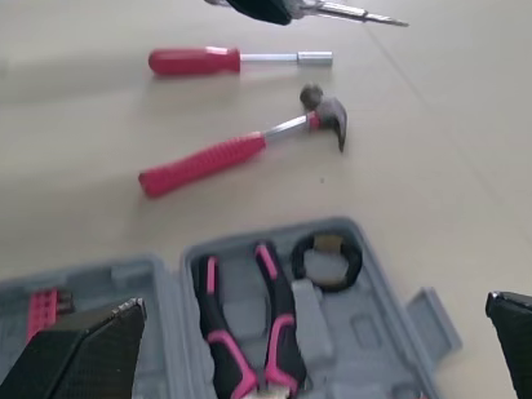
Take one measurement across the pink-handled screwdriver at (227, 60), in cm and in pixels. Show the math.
Physical span ≈ 17.7 cm
Edge pixels: (149, 63), (332, 56)
Span in the image = √((332 - 149)² + (63 - 56)²) = 183 px
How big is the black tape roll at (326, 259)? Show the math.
Physical span ≈ 4.4 cm
Edge pixels: (295, 244), (356, 275)
Span in the image = √((356 - 295)² + (275 - 244)²) = 68 px
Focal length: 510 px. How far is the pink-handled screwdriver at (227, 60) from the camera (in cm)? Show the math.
Depth = focal length · physical span / span in the image = 510 · 17.7 / 183 = 49.3 cm
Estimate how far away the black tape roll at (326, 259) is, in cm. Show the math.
Depth = focal length · physical span / span in the image = 510 · 4.4 / 68 = 33.0 cm
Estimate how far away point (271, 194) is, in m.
0.39
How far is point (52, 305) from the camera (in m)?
0.30
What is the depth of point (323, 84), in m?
0.48
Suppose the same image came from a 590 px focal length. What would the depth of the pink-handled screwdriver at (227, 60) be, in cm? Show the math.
Depth = focal length · physical span / span in the image = 590 · 17.7 / 183 = 57.1 cm
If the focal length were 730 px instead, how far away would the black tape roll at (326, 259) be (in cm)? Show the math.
Depth = focal length · physical span / span in the image = 730 · 4.4 / 68 = 47.2 cm
